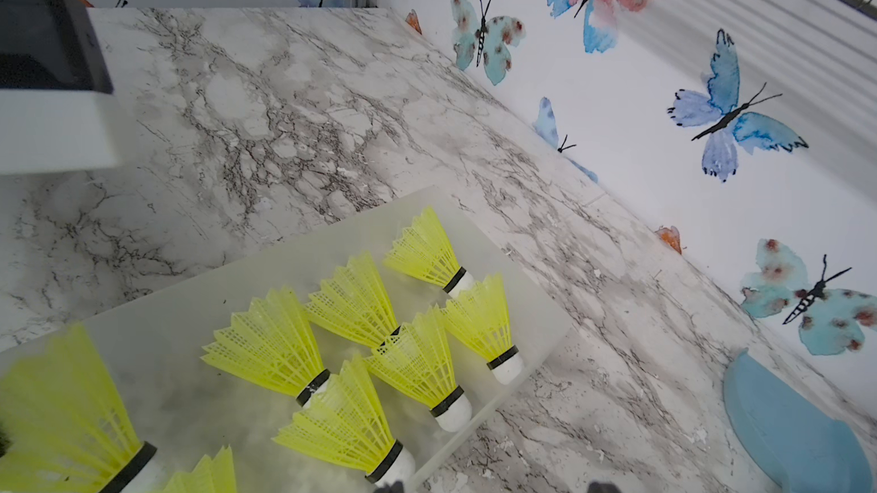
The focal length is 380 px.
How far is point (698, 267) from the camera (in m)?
0.493
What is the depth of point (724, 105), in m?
0.414
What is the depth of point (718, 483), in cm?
31.8
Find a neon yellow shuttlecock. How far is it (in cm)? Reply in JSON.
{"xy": [267, 350], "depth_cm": 20.0}
